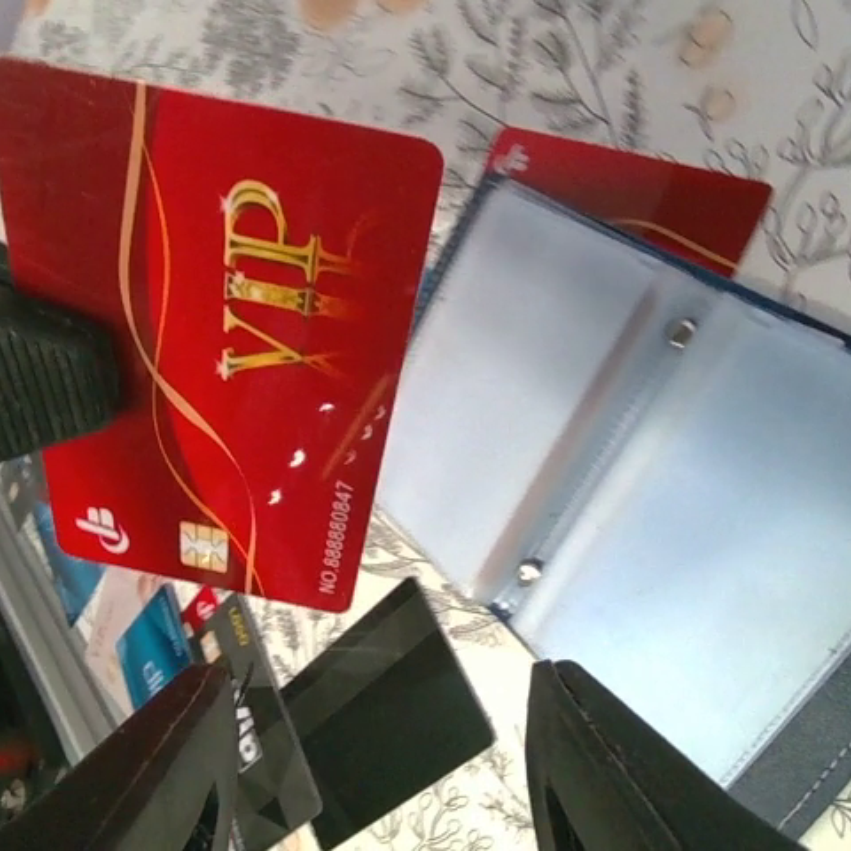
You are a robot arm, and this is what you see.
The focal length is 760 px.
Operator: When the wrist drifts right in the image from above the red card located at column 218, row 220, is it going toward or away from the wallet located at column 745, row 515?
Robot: toward
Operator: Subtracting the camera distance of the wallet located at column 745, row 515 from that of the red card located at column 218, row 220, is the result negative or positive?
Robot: negative
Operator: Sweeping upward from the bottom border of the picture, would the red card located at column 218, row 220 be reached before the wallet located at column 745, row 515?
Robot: no
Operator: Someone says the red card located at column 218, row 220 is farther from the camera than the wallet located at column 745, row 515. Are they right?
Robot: no
